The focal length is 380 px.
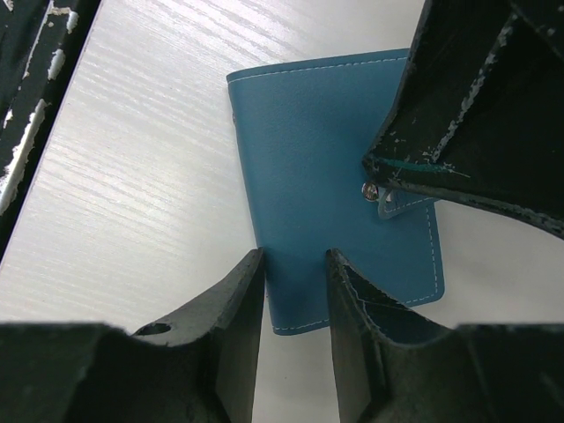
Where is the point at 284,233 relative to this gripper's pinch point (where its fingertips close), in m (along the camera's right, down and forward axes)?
(-0.004, -0.009, -0.002)

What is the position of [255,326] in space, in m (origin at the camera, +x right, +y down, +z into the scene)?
(-0.008, 0.035, 0.115)

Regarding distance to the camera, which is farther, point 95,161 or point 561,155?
point 95,161

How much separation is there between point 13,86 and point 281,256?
0.118 meters

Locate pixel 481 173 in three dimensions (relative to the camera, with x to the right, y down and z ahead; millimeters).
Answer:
(51, -10, 94)

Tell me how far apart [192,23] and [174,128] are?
1.62 inches

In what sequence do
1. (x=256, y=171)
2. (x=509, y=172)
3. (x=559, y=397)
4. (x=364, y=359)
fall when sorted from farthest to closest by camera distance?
1. (x=256, y=171)
2. (x=509, y=172)
3. (x=364, y=359)
4. (x=559, y=397)

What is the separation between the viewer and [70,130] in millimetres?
149

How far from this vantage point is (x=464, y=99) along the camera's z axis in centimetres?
9.0

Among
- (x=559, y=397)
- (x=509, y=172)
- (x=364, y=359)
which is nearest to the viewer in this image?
(x=559, y=397)

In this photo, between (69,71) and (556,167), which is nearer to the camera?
(556,167)

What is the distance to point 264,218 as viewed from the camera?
0.147 metres

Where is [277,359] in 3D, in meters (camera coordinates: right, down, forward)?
(-0.002, 0.067, 0.171)

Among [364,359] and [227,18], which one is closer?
[364,359]

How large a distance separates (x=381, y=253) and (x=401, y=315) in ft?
0.242

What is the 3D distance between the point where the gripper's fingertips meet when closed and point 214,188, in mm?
43

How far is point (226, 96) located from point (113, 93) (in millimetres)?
43

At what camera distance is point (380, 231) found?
0.152m

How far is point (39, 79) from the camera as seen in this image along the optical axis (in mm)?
145

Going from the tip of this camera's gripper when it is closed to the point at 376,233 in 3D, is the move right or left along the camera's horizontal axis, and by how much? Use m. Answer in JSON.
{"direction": "right", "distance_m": 0.033}

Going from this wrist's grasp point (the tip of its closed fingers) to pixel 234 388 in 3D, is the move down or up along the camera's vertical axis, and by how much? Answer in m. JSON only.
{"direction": "down", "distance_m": 0.021}

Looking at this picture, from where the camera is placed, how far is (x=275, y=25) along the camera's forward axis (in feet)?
0.504

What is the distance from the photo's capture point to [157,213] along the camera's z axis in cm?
15.7

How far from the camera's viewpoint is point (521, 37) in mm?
72

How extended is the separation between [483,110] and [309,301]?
0.313 feet

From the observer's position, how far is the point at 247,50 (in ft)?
0.503

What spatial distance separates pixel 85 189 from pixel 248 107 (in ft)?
0.237
